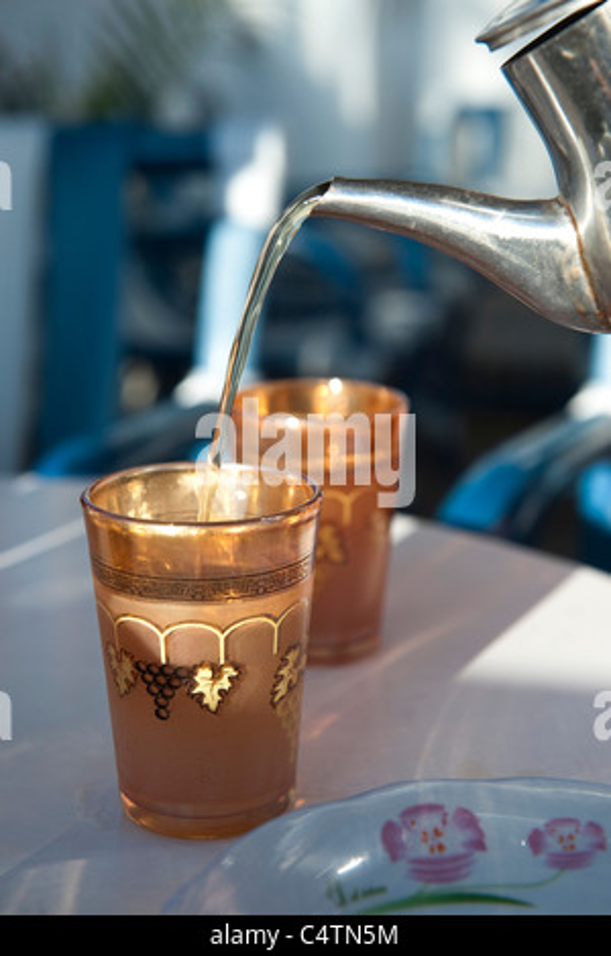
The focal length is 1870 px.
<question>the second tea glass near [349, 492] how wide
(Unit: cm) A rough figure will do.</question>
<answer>About 5cm, judging by the image.</answer>
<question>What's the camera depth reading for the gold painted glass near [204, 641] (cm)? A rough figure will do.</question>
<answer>The depth is 48cm.</answer>
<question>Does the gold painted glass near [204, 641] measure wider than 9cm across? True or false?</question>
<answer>False</answer>
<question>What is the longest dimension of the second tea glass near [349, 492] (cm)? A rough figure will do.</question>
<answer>About 9cm.</answer>
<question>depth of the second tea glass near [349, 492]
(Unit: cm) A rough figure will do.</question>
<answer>Its depth is about 59cm.</answer>
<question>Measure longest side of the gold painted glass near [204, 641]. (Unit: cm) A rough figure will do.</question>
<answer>That's around 10cm.</answer>
